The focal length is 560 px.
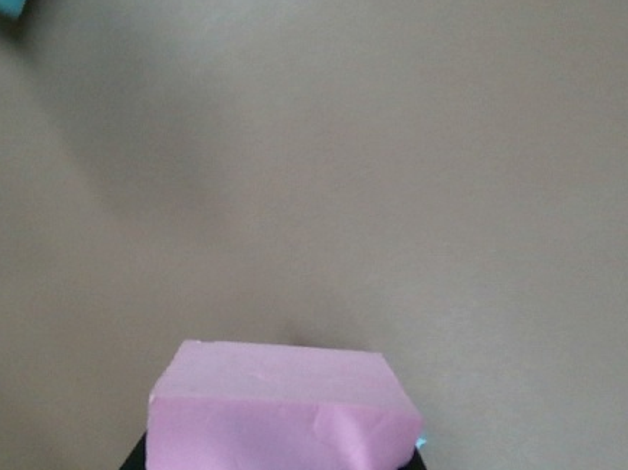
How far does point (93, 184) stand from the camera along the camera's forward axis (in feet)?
1.200

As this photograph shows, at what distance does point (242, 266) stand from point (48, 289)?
131 millimetres

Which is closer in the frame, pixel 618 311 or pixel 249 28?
pixel 249 28

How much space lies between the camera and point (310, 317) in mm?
384

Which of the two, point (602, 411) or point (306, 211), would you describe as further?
point (602, 411)

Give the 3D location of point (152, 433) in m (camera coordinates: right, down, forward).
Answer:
(-0.035, 0.043, 0.121)

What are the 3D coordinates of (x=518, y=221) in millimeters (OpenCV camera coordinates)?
(140, -9, 382)

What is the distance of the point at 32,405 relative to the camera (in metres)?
0.383

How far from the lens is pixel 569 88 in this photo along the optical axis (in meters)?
0.372

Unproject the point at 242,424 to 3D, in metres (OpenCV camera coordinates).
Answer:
(-0.016, 0.041, 0.120)

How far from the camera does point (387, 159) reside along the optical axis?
373 mm

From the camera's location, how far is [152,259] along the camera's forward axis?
0.374 meters

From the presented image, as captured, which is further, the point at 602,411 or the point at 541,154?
the point at 602,411

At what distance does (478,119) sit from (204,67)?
0.181 meters

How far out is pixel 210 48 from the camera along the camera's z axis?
0.358m

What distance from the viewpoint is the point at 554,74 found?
0.370m

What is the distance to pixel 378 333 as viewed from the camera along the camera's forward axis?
1.272ft

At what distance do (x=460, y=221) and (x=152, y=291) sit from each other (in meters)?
0.213

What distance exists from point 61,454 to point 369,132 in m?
0.310

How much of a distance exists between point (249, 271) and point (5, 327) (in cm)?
17.0

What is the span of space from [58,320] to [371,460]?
31.4cm
